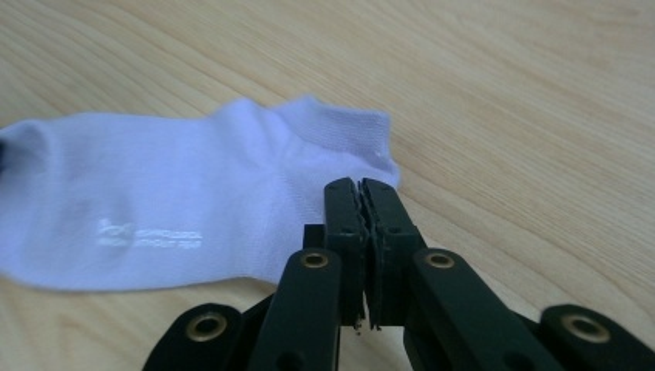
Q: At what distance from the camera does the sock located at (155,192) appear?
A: 4.9 inches
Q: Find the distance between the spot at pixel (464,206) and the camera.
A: 5.1 inches
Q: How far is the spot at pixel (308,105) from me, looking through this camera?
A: 5.5 inches
